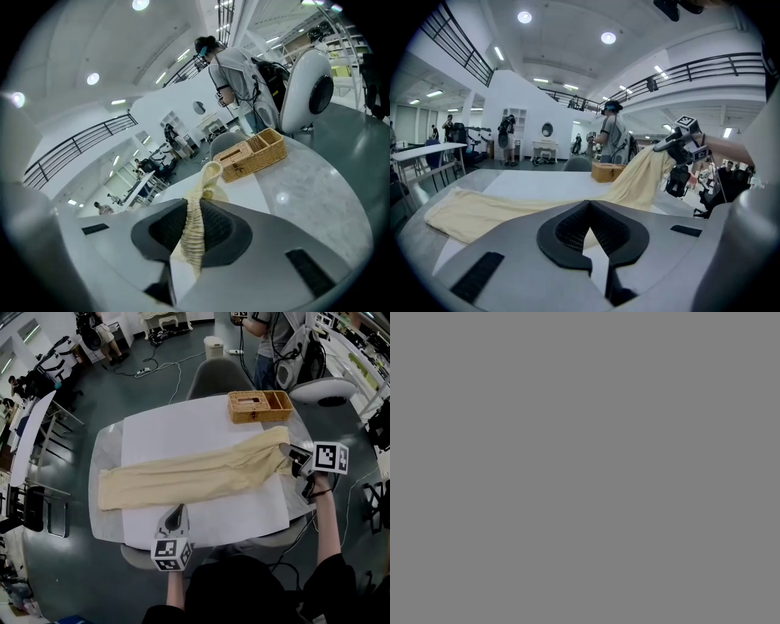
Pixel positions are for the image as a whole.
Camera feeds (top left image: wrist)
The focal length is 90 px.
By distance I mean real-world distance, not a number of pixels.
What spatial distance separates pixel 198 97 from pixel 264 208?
3926 millimetres

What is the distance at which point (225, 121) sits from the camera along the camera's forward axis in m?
3.575

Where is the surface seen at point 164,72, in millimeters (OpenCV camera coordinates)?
(-2443, -6643, 5814)

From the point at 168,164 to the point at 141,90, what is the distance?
6.269 metres

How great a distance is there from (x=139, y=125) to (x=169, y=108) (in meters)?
2.160

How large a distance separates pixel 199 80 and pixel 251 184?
13.098 ft

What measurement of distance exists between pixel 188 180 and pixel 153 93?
438.7cm

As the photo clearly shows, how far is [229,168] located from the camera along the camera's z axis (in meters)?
0.376

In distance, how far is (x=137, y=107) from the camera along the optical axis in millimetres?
3914

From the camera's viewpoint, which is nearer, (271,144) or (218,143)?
(271,144)

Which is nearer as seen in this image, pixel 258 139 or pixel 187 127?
pixel 258 139

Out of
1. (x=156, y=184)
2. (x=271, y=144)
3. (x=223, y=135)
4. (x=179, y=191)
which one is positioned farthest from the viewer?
(x=156, y=184)

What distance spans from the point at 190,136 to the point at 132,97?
5264 mm

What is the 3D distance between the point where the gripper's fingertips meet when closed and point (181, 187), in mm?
635

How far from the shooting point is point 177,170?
343.3cm

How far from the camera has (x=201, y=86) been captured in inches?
122.05

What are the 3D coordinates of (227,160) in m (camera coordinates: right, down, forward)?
(0.144, 0.030, 0.399)

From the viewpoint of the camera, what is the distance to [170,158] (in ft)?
14.126

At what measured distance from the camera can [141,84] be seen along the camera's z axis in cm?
569.9

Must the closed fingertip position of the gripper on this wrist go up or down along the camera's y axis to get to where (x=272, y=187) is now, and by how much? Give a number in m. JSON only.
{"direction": "down", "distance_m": 0.068}

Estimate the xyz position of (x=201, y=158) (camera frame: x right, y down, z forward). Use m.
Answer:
(0.202, 0.131, 2.865)

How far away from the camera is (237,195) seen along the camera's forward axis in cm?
34.2

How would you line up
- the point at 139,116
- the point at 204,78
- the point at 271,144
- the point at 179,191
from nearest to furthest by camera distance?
the point at 271,144 → the point at 179,191 → the point at 204,78 → the point at 139,116

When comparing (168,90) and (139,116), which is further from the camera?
(139,116)

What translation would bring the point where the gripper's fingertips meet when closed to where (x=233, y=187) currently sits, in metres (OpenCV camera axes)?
(0.182, 0.098, 0.278)

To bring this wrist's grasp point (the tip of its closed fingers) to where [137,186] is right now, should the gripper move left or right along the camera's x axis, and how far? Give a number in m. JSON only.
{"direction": "left", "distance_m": 1.586}

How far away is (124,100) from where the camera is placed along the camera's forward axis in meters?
4.979
